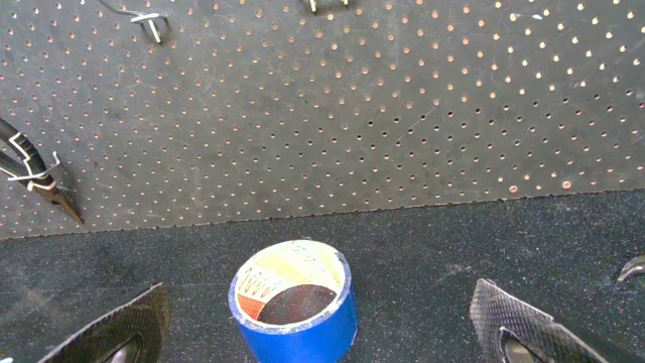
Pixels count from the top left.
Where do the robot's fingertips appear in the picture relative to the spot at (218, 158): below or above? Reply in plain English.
In the picture, the robot's fingertips are below the spot at (218, 158).

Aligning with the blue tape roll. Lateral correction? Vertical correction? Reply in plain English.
The sideways and vertical offset from the gripper's axis to the blue tape roll is 0.4 centimeters to the left and 12.1 centimeters down.

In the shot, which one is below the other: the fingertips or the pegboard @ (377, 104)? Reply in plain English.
The fingertips appear below the pegboard @ (377, 104) in the shot.

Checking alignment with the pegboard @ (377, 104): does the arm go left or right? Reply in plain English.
To bring the tool in line with the pegboard, nudge it right.

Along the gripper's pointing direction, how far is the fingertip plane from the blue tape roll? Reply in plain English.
The gripper's remaining advance to be level with the blue tape roll is 7.0 centimeters.

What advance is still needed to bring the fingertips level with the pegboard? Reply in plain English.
For the fingertips to be even with the pegboard, the arm must advance 24.9 centimeters.

